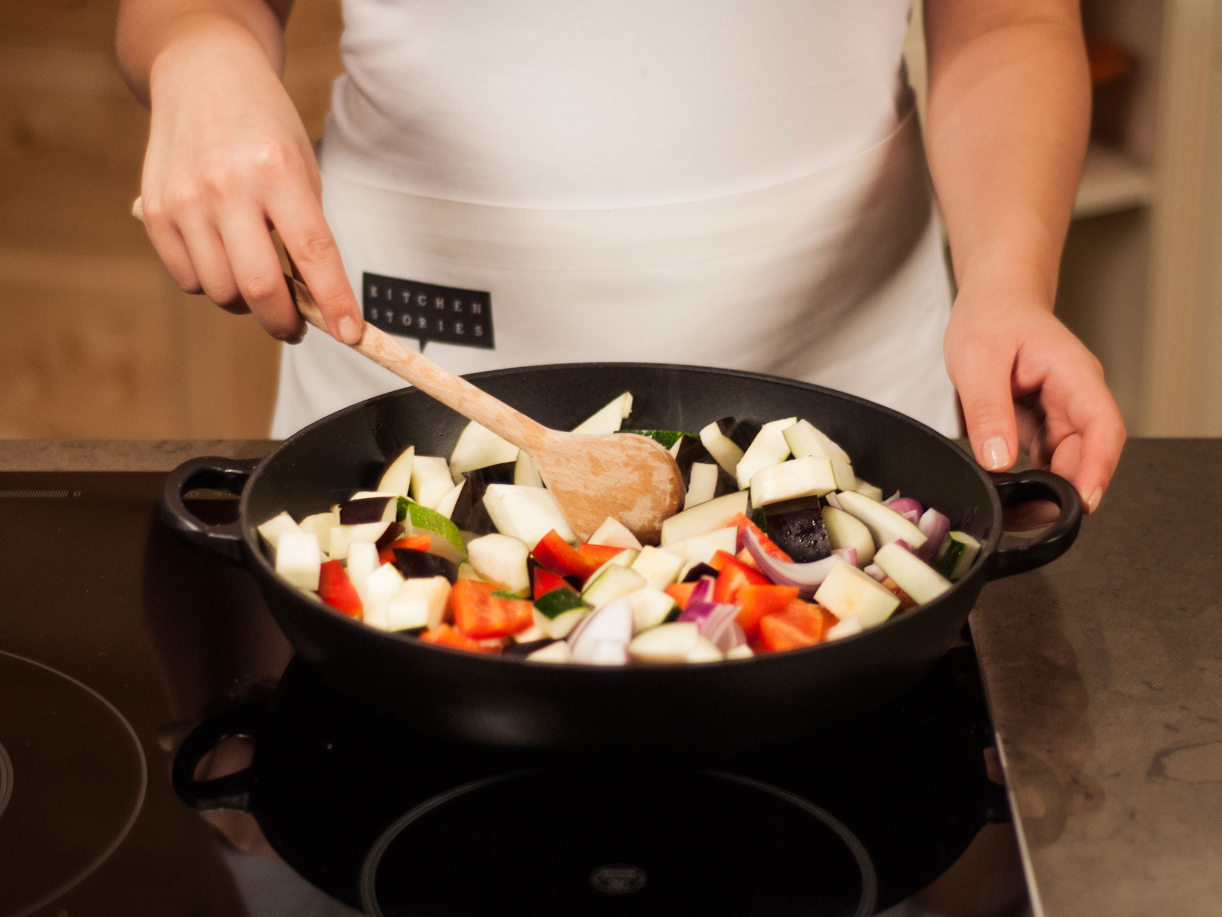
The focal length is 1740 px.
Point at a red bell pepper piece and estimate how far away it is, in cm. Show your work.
Location: (488, 610)
Opposite edges: (450, 599), (533, 622)
Size in pixels = √((533 − 450)² + (622 − 599)²) = 86 px
Physical size ≈ 3.6 cm
Depth = focal length × physical size / size in pixels = 1740 × 3.6 / 86 = 72.8 cm
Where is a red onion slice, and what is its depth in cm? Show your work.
Location: (791, 570)
Opposite edges: (743, 543), (825, 578)
Size in pixels = √((825 − 743)² + (578 − 543)²) = 89 px
Physical size ≈ 3.9 cm
Depth = focal length × physical size / size in pixels = 1740 × 3.9 / 89 = 76.2 cm
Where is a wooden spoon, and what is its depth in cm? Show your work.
Location: (557, 452)
Opposite edges: (132, 208), (675, 511)
Size in pixels = √((675 − 132)² + (511 − 208)²) = 622 px
Physical size ≈ 29.5 cm
Depth = focal length × physical size / size in pixels = 1740 × 29.5 / 622 = 82.5 cm
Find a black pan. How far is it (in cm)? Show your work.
Location: (617, 694)
Opposite edges: (170, 525), (1057, 554)
Size in pixels = √((1057 − 170)² + (554 − 525)²) = 887 px
Physical size ≈ 33.9 cm
Depth = focal length × physical size / size in pixels = 1740 × 33.9 / 887 = 66.5 cm
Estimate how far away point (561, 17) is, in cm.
96.2
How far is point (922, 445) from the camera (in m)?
0.809
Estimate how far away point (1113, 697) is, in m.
0.745
